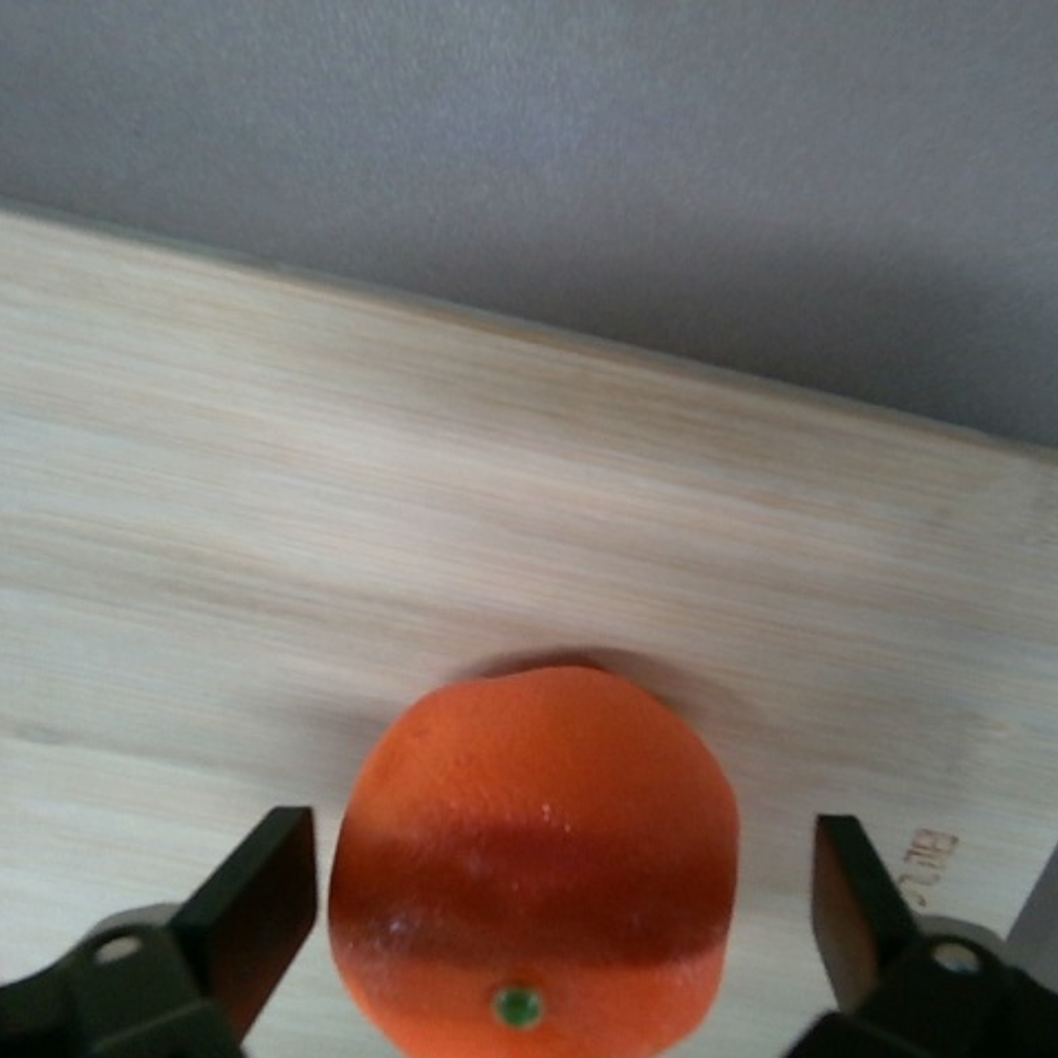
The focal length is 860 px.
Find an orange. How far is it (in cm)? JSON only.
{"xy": [532, 887], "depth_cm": 12.8}
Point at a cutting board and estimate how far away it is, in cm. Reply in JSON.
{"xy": [232, 508], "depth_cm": 16.3}
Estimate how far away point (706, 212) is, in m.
0.155
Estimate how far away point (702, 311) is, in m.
0.161
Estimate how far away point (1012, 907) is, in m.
0.196
